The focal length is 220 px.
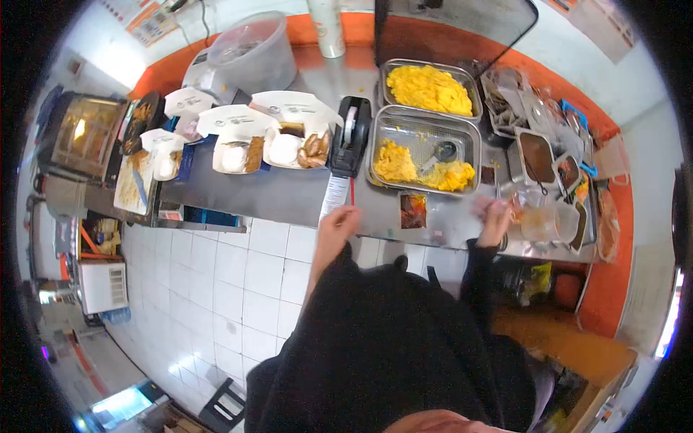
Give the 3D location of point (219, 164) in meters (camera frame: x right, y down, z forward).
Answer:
(-0.408, -0.162, 0.570)

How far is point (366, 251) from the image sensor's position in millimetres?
1398

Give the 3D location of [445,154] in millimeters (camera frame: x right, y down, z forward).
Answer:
(255, -176, 560)

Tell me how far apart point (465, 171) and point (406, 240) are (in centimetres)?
24.7

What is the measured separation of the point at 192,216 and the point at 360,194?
965mm

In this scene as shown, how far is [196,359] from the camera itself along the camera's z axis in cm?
145.0

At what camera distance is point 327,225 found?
15.28 inches

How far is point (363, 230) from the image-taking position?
60.0 cm

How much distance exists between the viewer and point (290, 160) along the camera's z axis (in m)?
0.585

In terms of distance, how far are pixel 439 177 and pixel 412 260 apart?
3.089 feet

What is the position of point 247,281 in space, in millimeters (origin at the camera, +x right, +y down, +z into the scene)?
(-800, 477, 1482)

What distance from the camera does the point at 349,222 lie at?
386 millimetres

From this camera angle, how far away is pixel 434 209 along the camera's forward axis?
56.1 cm

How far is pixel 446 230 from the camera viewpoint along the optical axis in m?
0.565

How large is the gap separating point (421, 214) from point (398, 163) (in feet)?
0.481

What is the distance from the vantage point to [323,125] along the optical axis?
23.50 inches

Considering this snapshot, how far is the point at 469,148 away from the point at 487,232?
12.00 inches
